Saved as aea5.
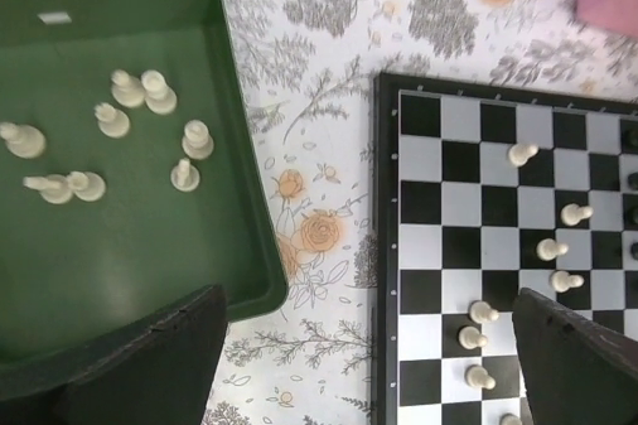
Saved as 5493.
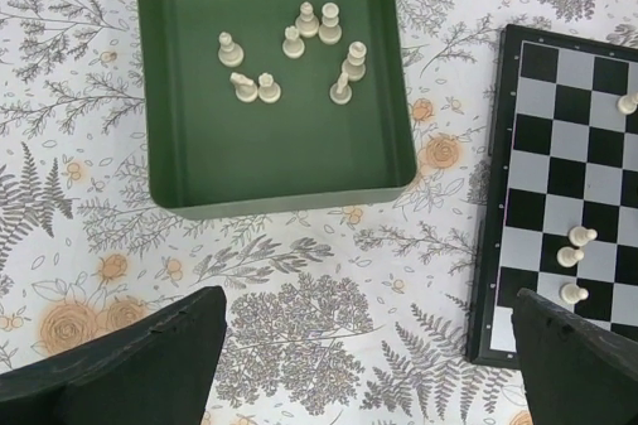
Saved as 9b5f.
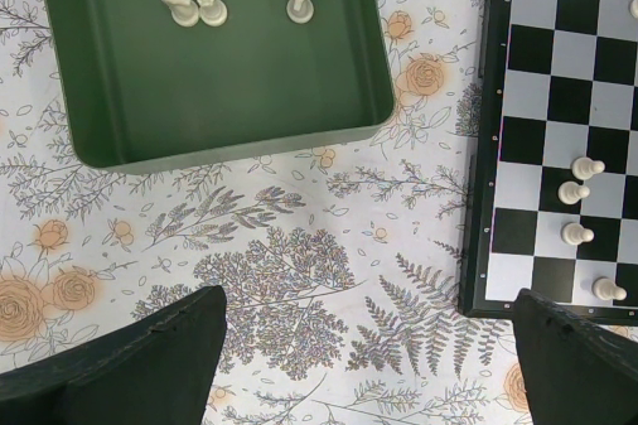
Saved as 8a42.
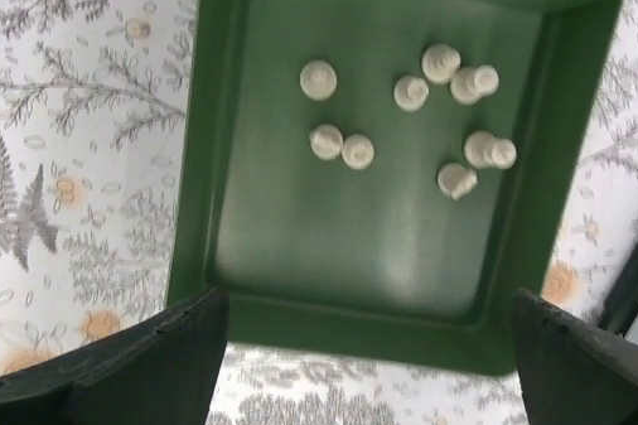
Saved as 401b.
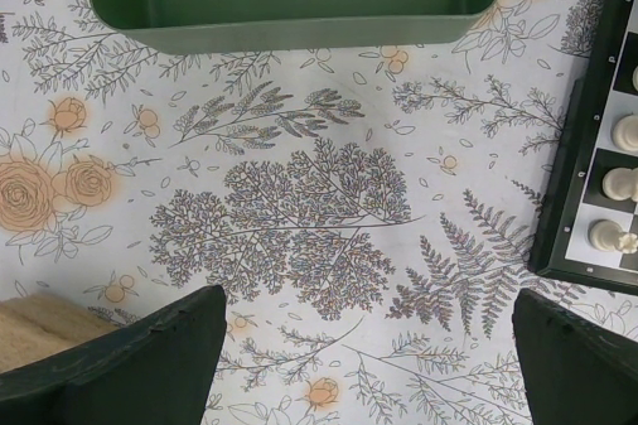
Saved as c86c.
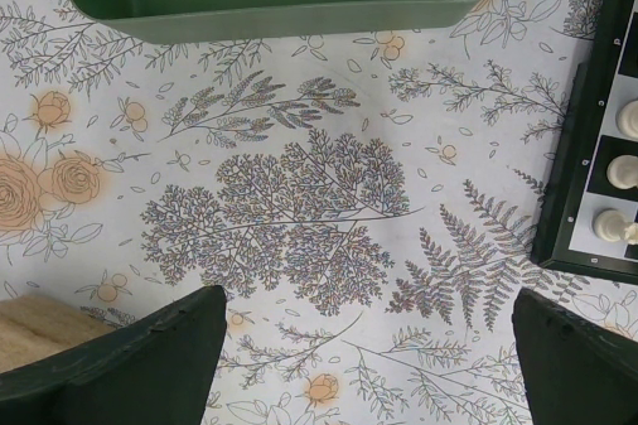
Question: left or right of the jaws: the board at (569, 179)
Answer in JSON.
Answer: {"result": "right"}

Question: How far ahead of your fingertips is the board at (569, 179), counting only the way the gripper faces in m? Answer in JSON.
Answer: {"result_m": 0.114}

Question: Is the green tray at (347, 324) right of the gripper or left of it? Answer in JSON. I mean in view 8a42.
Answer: {"result": "left"}

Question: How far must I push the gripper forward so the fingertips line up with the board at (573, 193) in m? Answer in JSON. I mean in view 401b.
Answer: {"result_m": 0.115}

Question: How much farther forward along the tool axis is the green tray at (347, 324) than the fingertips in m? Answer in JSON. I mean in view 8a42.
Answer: {"result_m": 0.063}

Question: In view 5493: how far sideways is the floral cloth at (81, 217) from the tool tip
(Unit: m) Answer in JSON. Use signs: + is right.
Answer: {"right_m": -0.224}

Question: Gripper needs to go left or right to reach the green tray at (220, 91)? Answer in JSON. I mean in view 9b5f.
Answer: {"result": "left"}

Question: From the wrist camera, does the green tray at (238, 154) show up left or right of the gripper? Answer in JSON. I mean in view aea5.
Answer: {"result": "left"}

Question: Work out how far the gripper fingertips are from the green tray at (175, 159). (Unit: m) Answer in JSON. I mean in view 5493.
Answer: {"result_m": 0.290}

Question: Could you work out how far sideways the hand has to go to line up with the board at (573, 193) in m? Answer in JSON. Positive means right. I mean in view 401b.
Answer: {"right_m": 0.114}

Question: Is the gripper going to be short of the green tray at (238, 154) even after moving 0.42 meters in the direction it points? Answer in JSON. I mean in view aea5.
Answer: {"result": false}

